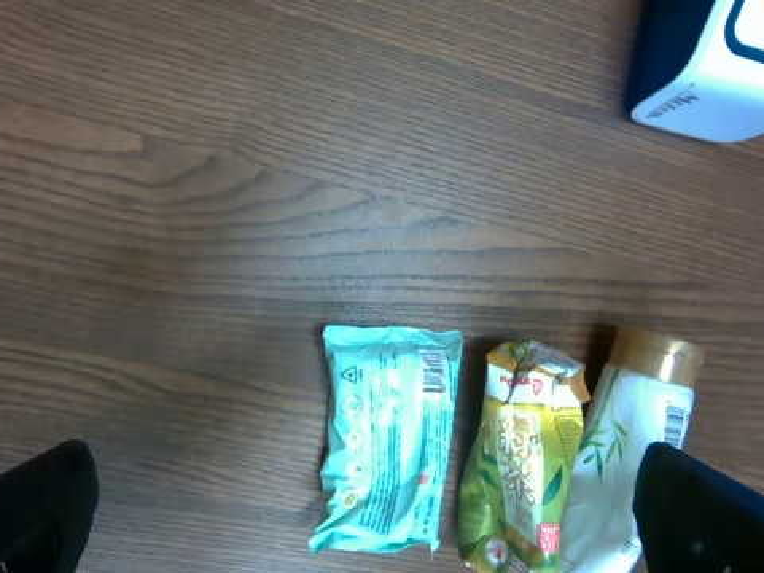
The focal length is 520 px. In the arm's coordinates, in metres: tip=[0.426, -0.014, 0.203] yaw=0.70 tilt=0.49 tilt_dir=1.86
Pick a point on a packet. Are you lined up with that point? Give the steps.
Packet: at (393, 363)
Where the gripper would land: (284, 341)
Error right in the image ≈ 0.059 m
Error up in the image ≈ -0.011 m
Image right, in the arm's axes = (cos(yaw), sin(yaw)) = (cos(0.70), sin(0.70)) = (0.765, 0.644)
Image up, in the arm's axes = (-sin(yaw), cos(yaw)) = (-0.644, 0.765)
Move = error right × image right + error up × image up = 0.059 × (0.765, 0.644) + (-0.011) × (-0.644, 0.765) = (0.052, 0.030) m
Goal = tip + move = (0.426, -0.014) + (0.052, 0.030) = (0.478, 0.016) m
Length of the move = √(0.052² + 0.030²) = 0.060 m
Lined up (within 0.02 m)? 0.060 ≥ 0.02, so no
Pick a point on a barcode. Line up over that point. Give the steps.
Barcode: at (432, 358)
Where the gripper would land: (284, 341)
Error right in the image ≈ 0.082 m
Error up in the image ≈ -0.009 m
Image right, in the arm's axes = (cos(yaw), sin(yaw)) = (cos(0.70), sin(0.70)) = (0.765, 0.644)
Image up, in the arm's axes = (-sin(yaw), cos(yaw)) = (-0.644, 0.765)
Move = error right × image right + error up × image up = 0.082 × (0.765, 0.644) + (-0.009) × (-0.644, 0.765) = (0.069, 0.046) m
Goal = tip + move = (0.426, -0.014) + (0.069, 0.046) = (0.495, 0.032) m
Length of the move = √(0.069² + 0.046²) = 0.083 m
Lined up to begin with (within 0.02 m)? 0.083 ≥ 0.02, so no
